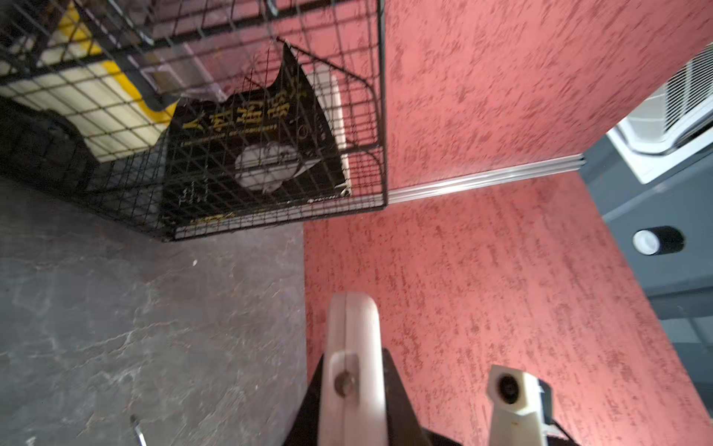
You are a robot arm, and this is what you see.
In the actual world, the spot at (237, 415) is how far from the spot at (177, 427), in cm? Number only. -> 11.3
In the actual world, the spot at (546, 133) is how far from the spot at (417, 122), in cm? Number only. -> 39.4
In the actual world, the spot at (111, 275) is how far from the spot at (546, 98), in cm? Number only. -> 79.4
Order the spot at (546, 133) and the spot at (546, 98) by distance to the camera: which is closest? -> spot at (546, 98)
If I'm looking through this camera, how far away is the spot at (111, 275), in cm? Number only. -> 21.8
